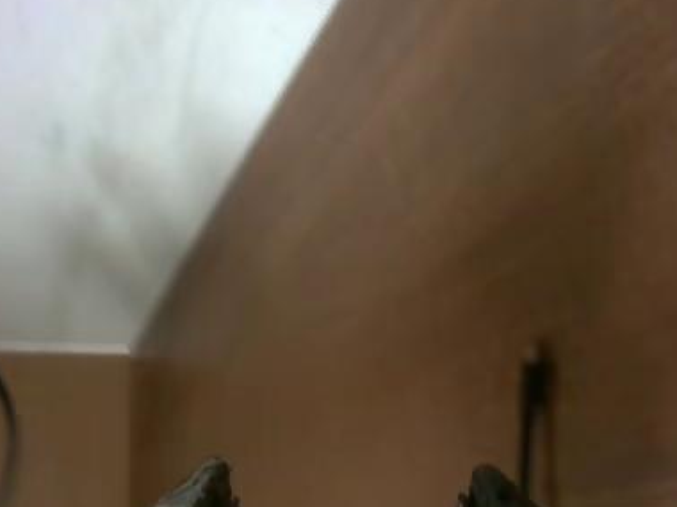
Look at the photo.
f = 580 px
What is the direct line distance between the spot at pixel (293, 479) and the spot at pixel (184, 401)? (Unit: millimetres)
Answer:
Roughly 310 mm in a straight line.
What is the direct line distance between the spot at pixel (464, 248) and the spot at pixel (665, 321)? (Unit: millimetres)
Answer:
Roughly 114 mm in a straight line.
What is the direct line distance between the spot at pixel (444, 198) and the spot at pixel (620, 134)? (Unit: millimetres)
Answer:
Roughly 107 mm in a straight line.
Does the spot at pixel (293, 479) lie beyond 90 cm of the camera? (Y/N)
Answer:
N
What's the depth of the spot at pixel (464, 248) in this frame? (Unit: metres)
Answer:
It's 0.300 m away.
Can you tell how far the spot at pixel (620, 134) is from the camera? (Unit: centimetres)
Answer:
It's roughly 22.8 cm from the lens.
